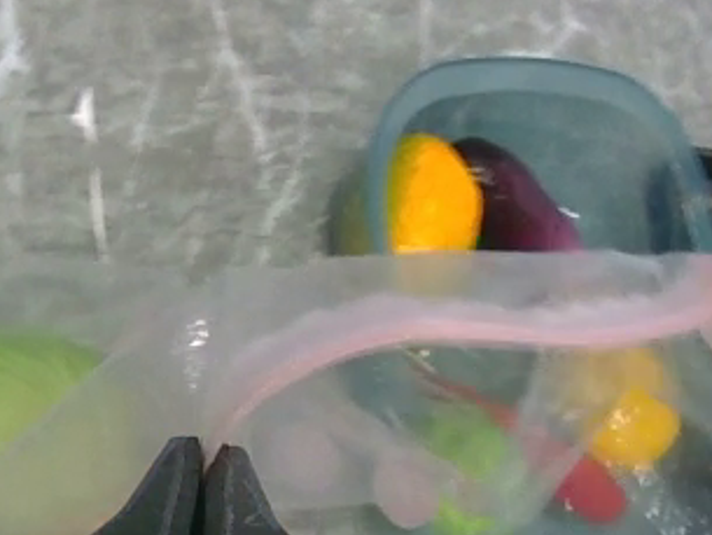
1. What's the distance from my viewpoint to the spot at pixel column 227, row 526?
~10.1 cm
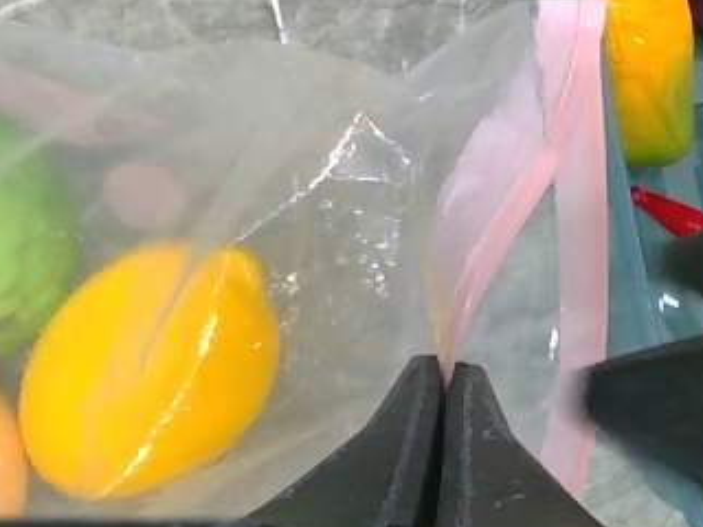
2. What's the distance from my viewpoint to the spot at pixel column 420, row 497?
~8.9 cm
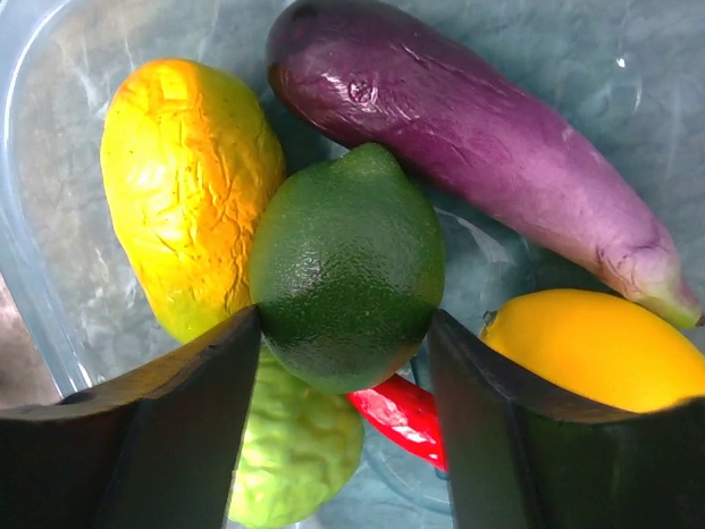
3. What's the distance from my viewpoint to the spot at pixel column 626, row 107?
~15.2 cm
